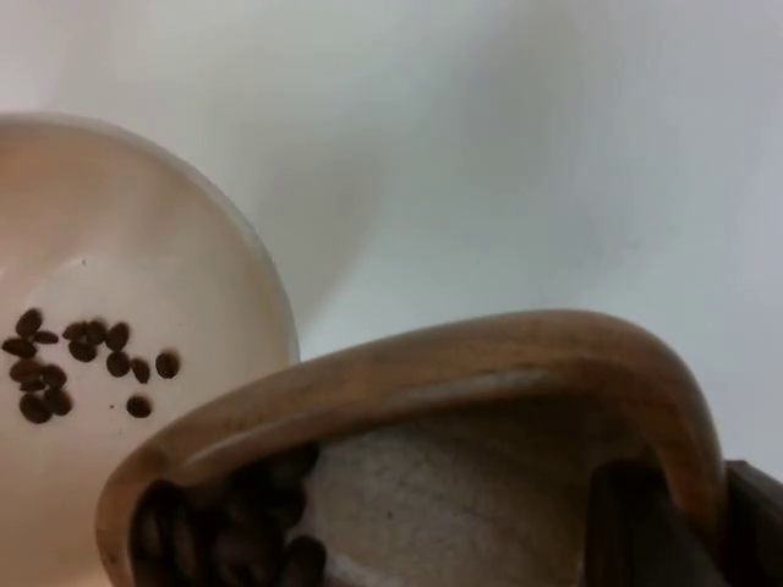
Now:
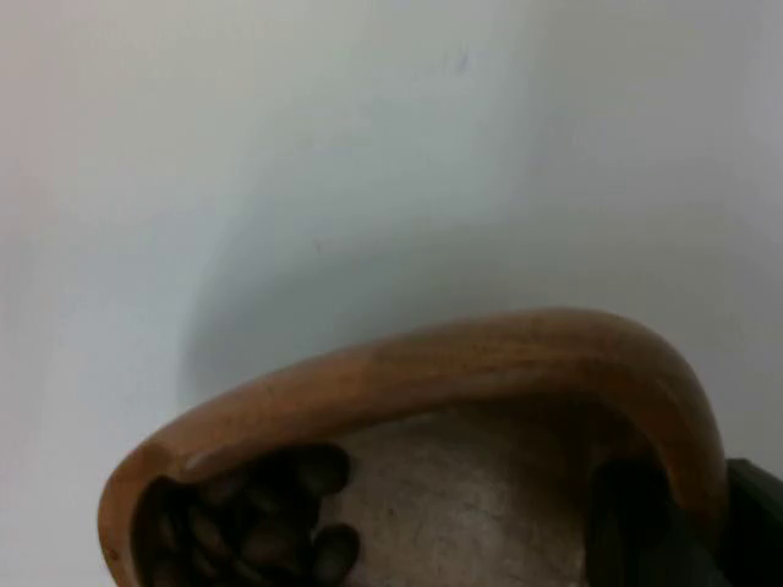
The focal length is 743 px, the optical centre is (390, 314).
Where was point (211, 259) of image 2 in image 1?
[505, 286]
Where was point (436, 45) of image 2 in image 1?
[636, 235]
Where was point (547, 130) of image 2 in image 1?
[669, 288]
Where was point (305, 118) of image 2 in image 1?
[570, 243]
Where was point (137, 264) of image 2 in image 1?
[472, 276]
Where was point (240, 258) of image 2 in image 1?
[518, 291]
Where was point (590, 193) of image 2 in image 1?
[677, 322]
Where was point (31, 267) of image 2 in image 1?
[424, 259]
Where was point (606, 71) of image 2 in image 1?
[701, 274]
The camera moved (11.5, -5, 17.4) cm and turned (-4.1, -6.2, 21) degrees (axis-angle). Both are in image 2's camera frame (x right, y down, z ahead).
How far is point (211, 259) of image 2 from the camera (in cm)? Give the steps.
Same point in image 1: (505, 286)
Lens distortion: small
Corrected for the turn = (505, 286) rotated by (4.1, 6.2, -21) degrees = (560, 177)
Disparity in x = 560 - 211 = 349 px
Pixels from centre = 560 - 390 = 170 px
Depth = (focal length * move right - pixels from centre * move ahead) / disparity = (743 * 11.5 - 170 * 17.4) / 349 = (8544.5 - 2958) / 349 = 5586.5 / 349 = 16.0 cm
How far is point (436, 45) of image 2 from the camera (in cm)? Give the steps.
Same point in image 1: (636, 235)
Lens distortion: small
Corrected for the turn = (636, 235) rotated by (4.1, 6.2, -21) degrees = (673, 74)
Disparity in x = 673 - 436 = 237 px
Pixels from centre = 673 - 390 = 283 px
Depth = (focal length * move right - pixels from centre * move ahead) / disparity = (743 * 11.5 - 283 * 17.4) / 237 = (8544.5 - 4924.2) / 237 = 3620.3 / 237 = 15.3 cm
